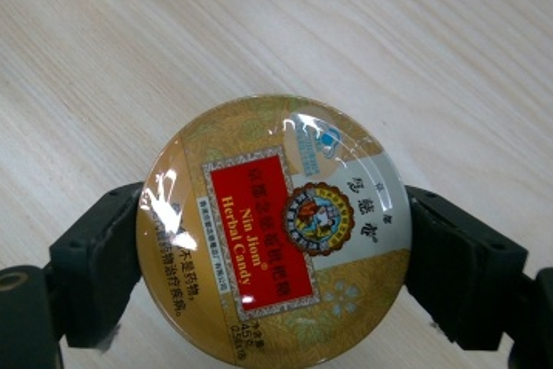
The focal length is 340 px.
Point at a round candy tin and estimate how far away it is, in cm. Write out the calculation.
Pixel: (274, 230)
Edges: (138, 231), (410, 231)
Size in pixels = 410 - 138 = 272 px
Physical size ≈ 6.0 cm
Depth = focal length * physical size / size in pixels = 340 * 6.0 / 272 = 7.5 cm
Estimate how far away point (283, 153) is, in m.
0.07
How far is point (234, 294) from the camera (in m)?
0.07
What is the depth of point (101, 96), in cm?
15.1
